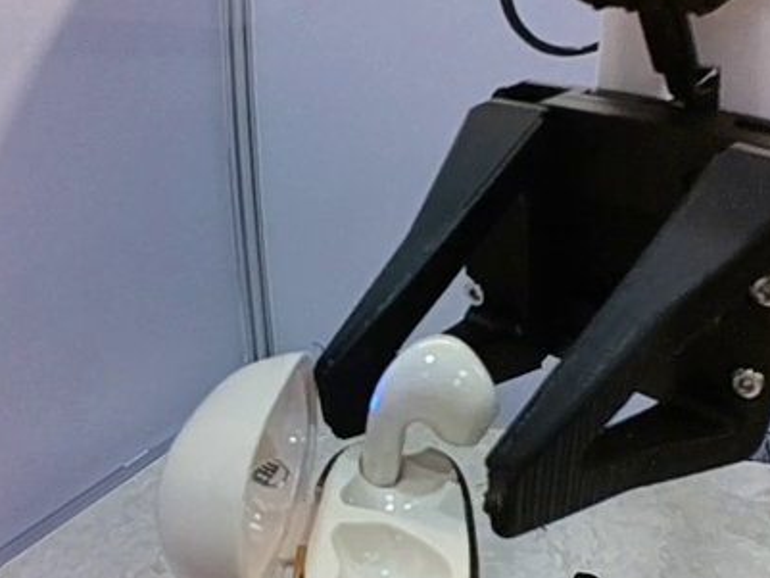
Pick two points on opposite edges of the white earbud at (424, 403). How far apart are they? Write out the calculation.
True span ≈ 2.0 cm
Opposite edges: (366, 434), (486, 372)
Apparent span = √((486 − 366)² + (434 − 372)²) = 135 px
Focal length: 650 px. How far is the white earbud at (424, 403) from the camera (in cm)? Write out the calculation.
Distance from the camera = focal length × true span ÷ apparent span = 650 × 2.0 ÷ 135 = 9.6 cm
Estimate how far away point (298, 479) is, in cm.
9.8
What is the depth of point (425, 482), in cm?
9.4
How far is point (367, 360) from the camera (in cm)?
11.7
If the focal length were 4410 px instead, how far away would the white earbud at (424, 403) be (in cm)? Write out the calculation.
Distance from the camera = focal length × true span ÷ apparent span = 4410 × 2.0 ÷ 135 = 65.3 cm
